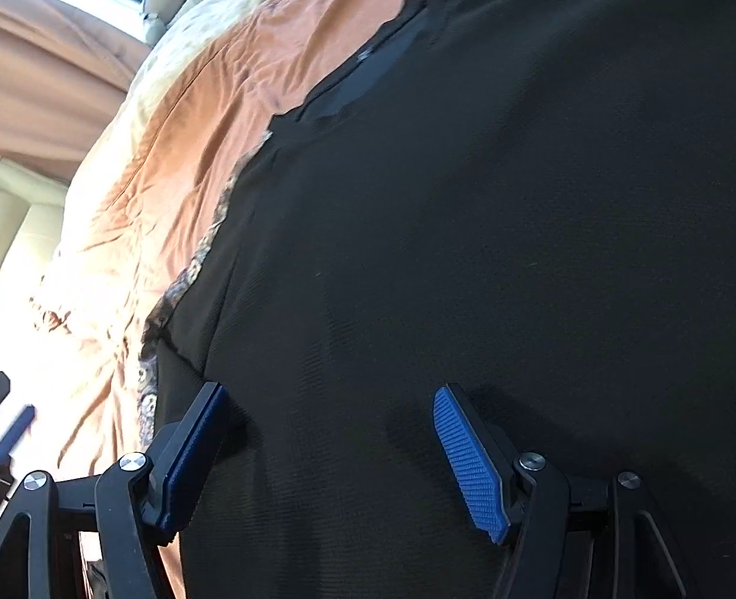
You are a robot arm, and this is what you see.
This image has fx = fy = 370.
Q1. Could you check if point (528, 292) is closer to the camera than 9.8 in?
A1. Yep

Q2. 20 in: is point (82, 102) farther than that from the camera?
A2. Yep

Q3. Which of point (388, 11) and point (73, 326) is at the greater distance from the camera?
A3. point (73, 326)

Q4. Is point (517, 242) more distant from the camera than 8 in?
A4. Nope

